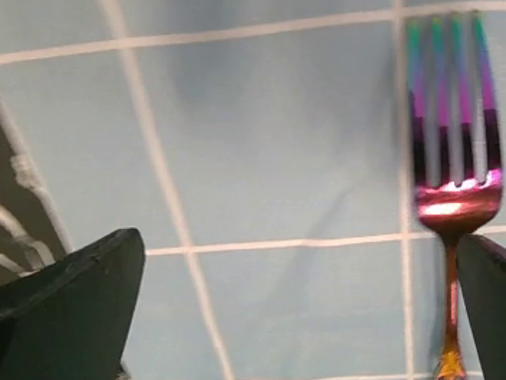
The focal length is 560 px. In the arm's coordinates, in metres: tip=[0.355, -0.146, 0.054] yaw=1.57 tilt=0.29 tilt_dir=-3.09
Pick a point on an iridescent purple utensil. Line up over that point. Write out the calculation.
Iridescent purple utensil: at (450, 82)
Spot straight below the gripper: (304, 156)
Offset right in the image ~ 0.045 m
Offset up in the image ~ 0.029 m
Image right, in the arm's axes = (cos(yaw), sin(yaw)) = (cos(1.57), sin(1.57)) = (0.001, 1.000)
Image up, in the arm's axes = (-sin(yaw), cos(yaw)) = (-1.000, 0.001)
Move = offset right * image right + offset up * image up = 0.045 * (0.001, 1.000) + 0.029 * (-1.000, 0.001) = (-0.029, 0.045) m
Target = tip + move = (0.355, -0.146) + (-0.029, 0.045) = (0.326, -0.101) m
Distance to move = sqrt((-0.029)**2 + 0.045**2) = 0.054 m
Lined up to begin with (within 0.02 m)? 0.054 >= 0.02, so no
